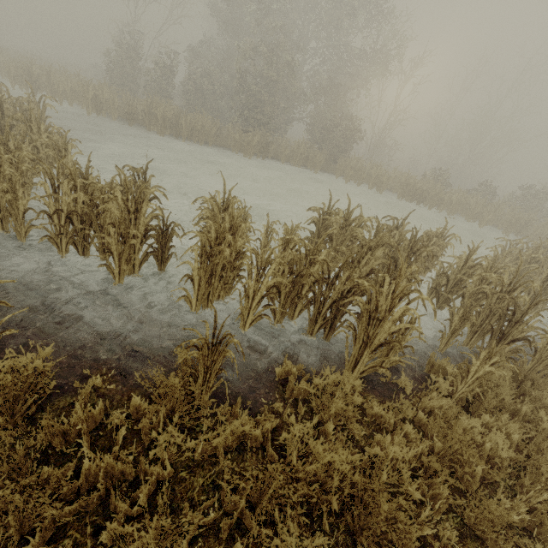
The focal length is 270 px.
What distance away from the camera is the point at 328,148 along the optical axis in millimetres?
22609

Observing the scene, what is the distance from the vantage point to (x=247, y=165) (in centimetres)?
1700

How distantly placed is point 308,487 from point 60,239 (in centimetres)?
542

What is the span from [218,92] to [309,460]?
26387 mm

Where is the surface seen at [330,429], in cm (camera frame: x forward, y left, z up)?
(317, -65, -180)

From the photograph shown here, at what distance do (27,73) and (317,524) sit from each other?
88.6 ft

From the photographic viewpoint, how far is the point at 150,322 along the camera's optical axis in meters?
4.26

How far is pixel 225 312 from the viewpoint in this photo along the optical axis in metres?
4.95

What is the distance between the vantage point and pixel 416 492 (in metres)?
2.59

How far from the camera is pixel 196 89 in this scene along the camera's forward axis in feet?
75.8

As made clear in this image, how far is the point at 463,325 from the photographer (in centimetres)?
500

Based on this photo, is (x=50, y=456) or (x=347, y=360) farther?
(x=347, y=360)

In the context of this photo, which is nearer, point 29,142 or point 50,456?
point 50,456

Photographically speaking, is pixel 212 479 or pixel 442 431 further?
pixel 442 431

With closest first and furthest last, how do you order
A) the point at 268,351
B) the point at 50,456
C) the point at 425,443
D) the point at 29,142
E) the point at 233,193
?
the point at 50,456 → the point at 425,443 → the point at 268,351 → the point at 29,142 → the point at 233,193

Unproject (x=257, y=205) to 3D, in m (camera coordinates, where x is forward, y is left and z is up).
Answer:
(11.01, 0.67, 2.77)

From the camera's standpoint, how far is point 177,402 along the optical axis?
282 cm

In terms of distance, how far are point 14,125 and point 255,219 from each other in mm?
7680

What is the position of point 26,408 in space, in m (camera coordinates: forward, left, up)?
(2.60, 2.34, -1.27)

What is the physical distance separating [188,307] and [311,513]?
3.33m

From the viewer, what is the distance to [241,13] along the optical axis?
20.6 m

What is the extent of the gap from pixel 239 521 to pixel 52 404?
87.9 inches

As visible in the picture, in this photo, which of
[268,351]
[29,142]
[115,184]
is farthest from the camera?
[29,142]
